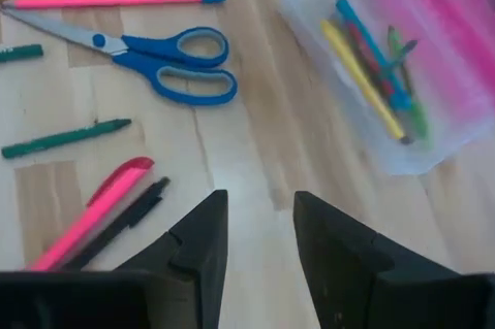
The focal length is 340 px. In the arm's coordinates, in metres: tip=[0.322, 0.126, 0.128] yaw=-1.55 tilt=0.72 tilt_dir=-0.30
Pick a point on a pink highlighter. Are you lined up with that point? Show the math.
Pink highlighter: pixel (96, 214)
Where the gripper would land, going straight down: (190, 232)
Gap right in the picture ≈ -0.065 m
Gap up in the picture ≈ 0.010 m
Picture right, in the arm's axes = (cos(yaw), sin(yaw)) = (cos(-1.55), sin(-1.55)) = (0.021, -1.000)
Picture up, in the arm's axes = (-sin(yaw), cos(yaw)) = (1.000, 0.021)
Move = gap right × picture right + gap up × picture up = -0.065 × (0.021, -1.000) + 0.010 × (1.000, 0.021) = (0.009, 0.065) m
Goal = tip + move = (0.322, 0.126) + (0.009, 0.065) = (0.331, 0.191) m
Length of the move = √(0.009² + 0.065²) = 0.066 m
Lined up (within 0.02 m)? 0.066 ≥ 0.02, so no
